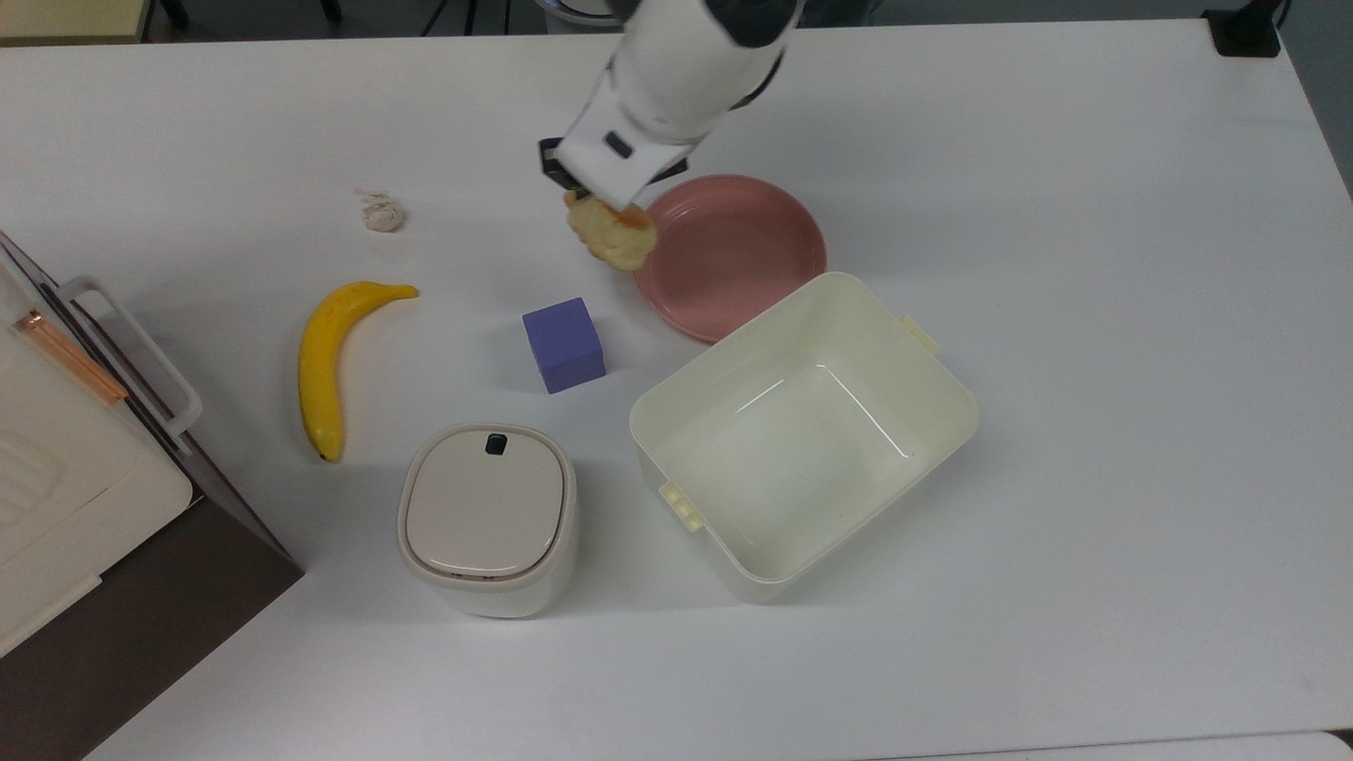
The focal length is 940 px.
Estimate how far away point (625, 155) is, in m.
0.654
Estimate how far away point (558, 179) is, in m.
0.792
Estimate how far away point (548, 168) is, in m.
0.762
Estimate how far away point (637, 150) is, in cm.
65.5
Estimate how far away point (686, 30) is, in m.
0.546
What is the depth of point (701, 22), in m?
0.536
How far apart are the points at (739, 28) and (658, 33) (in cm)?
5.7
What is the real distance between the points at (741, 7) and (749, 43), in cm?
2.0
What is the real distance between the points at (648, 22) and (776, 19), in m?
0.083
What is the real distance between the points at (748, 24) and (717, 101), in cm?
6.2
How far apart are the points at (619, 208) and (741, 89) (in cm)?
13.0
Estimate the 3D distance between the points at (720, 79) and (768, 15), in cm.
4.6
